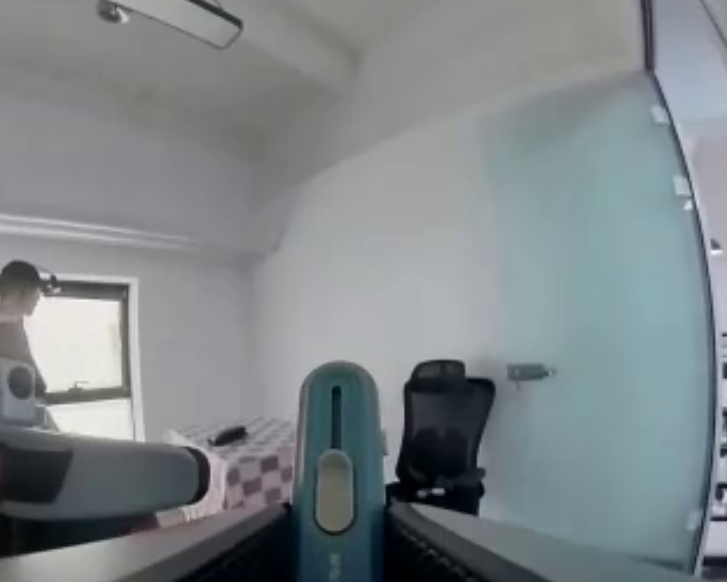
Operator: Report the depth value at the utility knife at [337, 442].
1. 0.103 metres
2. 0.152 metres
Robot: 1
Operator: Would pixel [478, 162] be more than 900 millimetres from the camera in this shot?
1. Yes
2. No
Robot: 1
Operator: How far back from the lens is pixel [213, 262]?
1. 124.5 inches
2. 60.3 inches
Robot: 1
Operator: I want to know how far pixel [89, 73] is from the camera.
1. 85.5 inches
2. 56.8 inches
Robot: 1
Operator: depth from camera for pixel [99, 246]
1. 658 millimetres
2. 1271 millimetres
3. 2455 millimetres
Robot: 3
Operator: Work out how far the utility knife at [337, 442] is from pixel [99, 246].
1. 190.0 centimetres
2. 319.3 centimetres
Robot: 2
